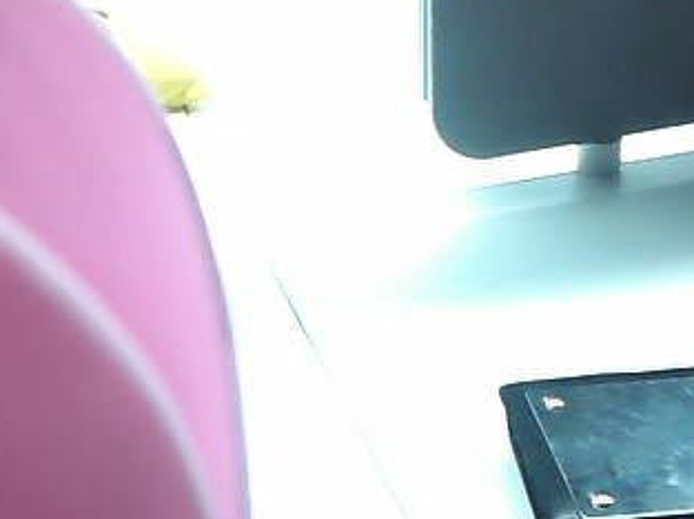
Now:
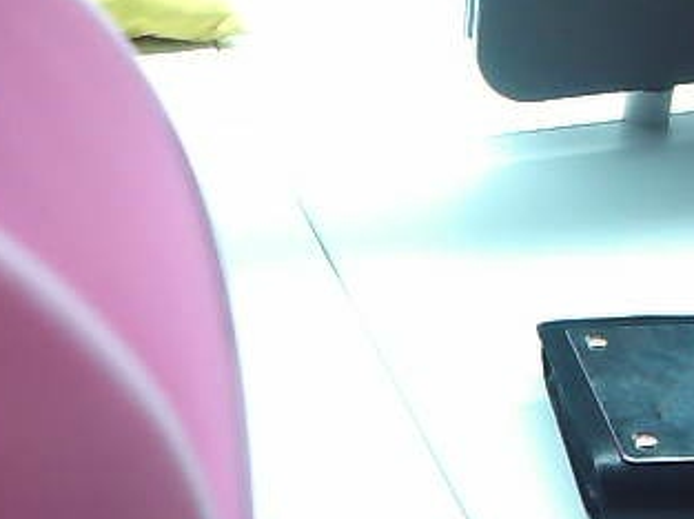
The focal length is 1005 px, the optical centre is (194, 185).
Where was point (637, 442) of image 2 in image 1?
[594, 501]
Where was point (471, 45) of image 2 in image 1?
[427, 106]
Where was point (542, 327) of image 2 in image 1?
[503, 390]
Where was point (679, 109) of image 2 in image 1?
[628, 159]
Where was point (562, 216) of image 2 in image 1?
[521, 271]
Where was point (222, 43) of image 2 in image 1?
[191, 107]
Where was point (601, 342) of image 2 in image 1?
[559, 403]
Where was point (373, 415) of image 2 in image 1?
[349, 481]
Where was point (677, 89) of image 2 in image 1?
[624, 140]
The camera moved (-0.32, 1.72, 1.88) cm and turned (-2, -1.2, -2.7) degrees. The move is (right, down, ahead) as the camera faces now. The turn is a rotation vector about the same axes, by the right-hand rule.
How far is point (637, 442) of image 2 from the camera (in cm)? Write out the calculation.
Match in image 1: (594, 501)
Lens distortion: small
Without the rotation = (594, 501) rotated by (2, 1.2, 2.7) degrees = (600, 484)
Disparity in y = 484 - 442 = 42 px
Pixels from centre = 484 - 185 = 299 px
Depth = (focal length * move down - pixels from centre * move ahead) / disparity = (1005 * 1.72 - 299 * 1.88) / 42 = (1728.6 - 562.12) / 42 = 1166.48 / 42 = 27.8 cm
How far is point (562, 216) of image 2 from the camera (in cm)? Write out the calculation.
Match in image 1: (521, 271)
Lens distortion: small
Without the rotation = (521, 271) rotated by (2, 1.2, 2.7) degrees = (540, 252)
Disparity in y = 252 - 216 = 36 px
Pixels from centre = 252 - 185 = 67 px
Depth = (focal length * move down - pixels from centre * move ahead) / disparity = (1005 * 1.72 - 67 * 1.88) / 36 = (1728.6 - 125.96) / 36 = 1602.64 / 36 = 44.5 cm
